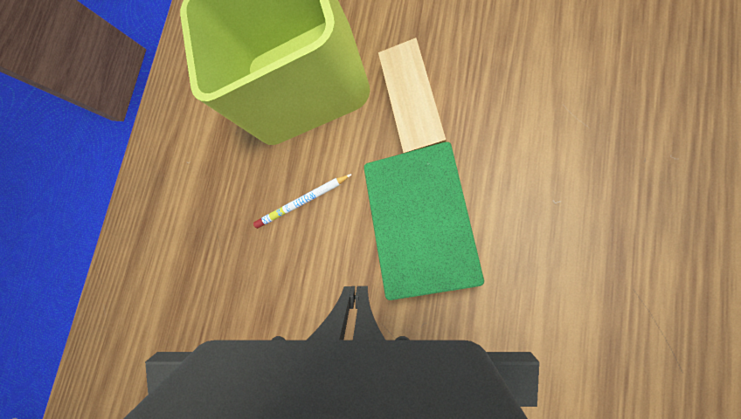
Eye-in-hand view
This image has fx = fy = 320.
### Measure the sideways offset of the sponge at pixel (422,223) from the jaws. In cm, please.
Right: 4.5 cm.

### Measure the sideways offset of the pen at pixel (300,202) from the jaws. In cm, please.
Left: 6.1 cm.

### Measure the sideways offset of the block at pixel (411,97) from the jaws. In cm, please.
Right: 4.0 cm.

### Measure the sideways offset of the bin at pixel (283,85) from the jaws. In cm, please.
Left: 6.3 cm.

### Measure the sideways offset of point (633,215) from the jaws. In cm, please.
Right: 19.3 cm.

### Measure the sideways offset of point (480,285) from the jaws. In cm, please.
Right: 8.3 cm.

